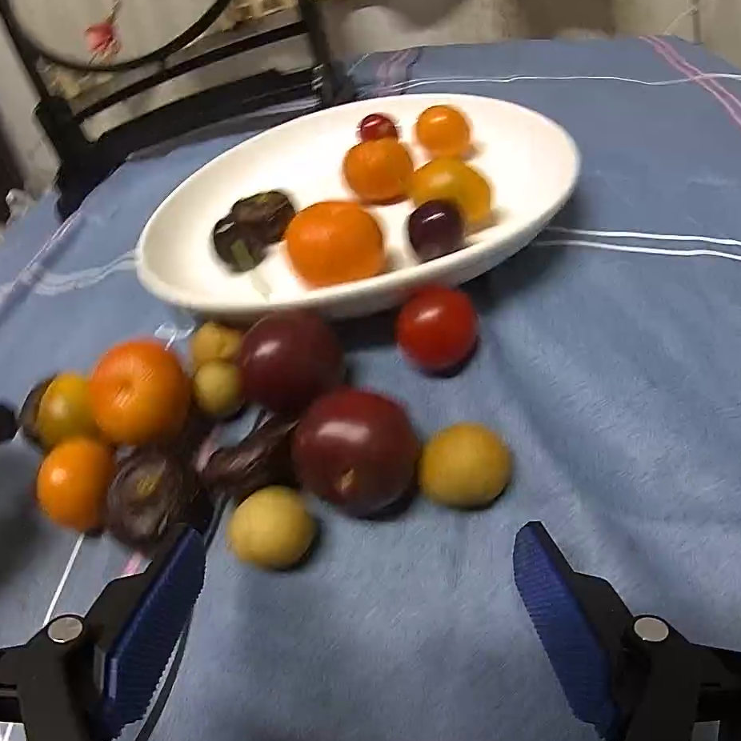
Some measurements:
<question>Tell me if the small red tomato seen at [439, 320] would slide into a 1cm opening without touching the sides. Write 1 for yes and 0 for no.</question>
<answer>0</answer>
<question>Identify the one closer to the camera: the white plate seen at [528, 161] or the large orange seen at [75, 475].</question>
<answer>large orange</answer>
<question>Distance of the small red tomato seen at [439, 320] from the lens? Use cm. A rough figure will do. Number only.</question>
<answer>17</answer>
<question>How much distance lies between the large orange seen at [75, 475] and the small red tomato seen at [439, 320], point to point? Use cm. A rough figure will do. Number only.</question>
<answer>15</answer>
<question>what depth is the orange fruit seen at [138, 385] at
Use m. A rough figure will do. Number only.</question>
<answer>0.17</answer>
